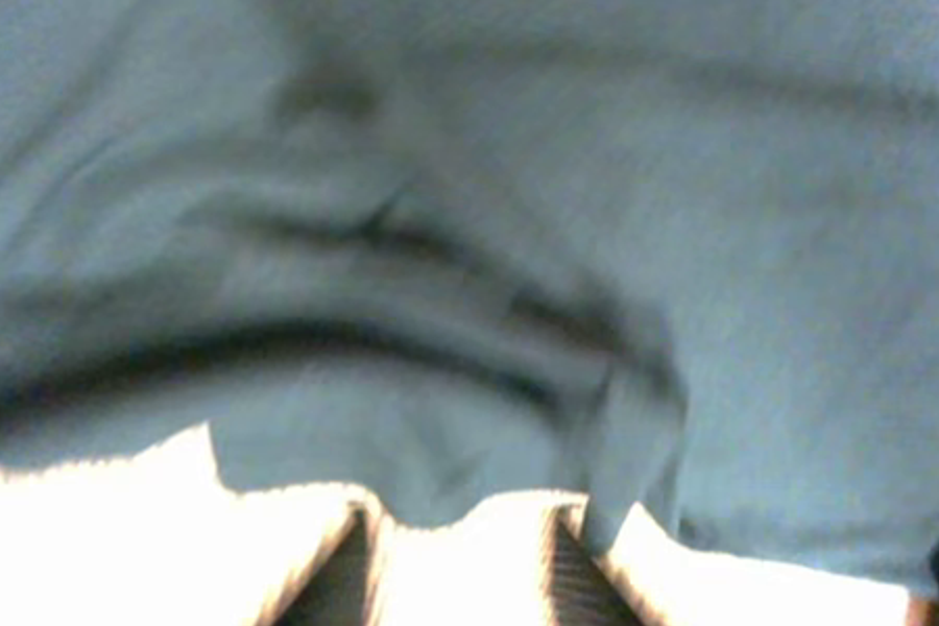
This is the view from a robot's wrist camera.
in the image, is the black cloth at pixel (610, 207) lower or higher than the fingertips higher
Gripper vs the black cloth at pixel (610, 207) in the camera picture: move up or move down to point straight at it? up
